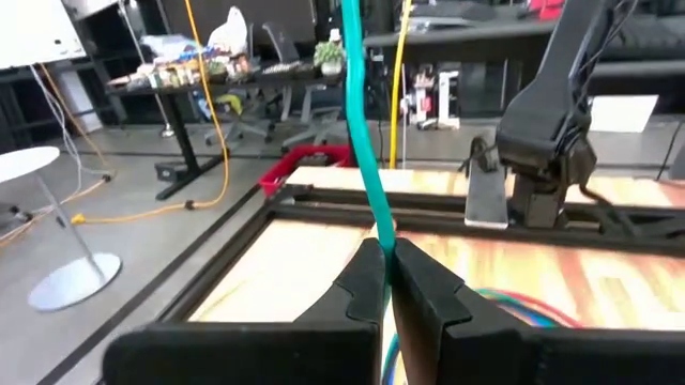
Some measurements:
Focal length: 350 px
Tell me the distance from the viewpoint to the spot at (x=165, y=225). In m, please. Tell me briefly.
From the lens, the spot at (x=165, y=225) is about 2.177 m away.
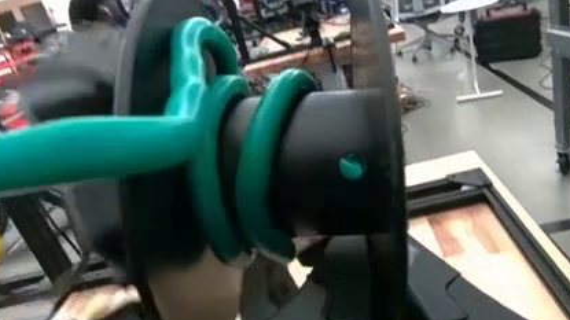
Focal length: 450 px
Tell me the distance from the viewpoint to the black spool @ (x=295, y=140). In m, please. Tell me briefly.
From the lens, the black spool @ (x=295, y=140) is about 0.097 m away.
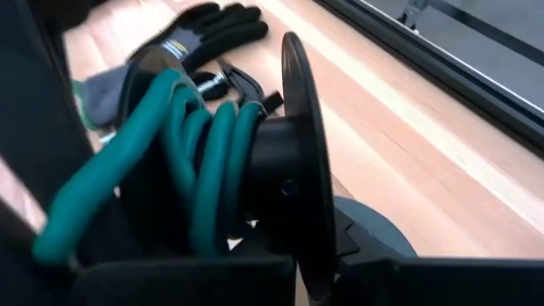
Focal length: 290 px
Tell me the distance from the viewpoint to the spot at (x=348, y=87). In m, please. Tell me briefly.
From the lens, the spot at (x=348, y=87) is about 0.299 m away.
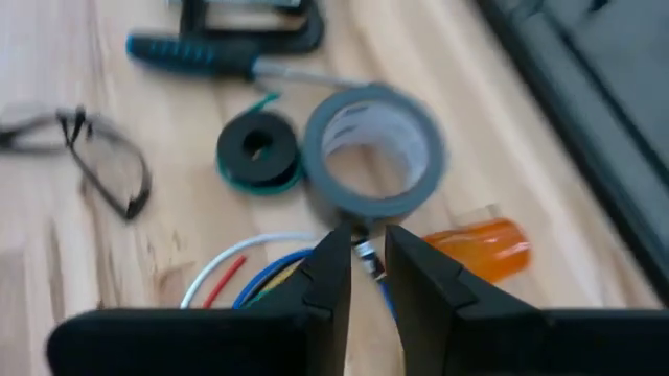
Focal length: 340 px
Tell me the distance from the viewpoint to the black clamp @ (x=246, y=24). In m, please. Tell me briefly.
From the lens, the black clamp @ (x=246, y=24) is about 0.356 m away.
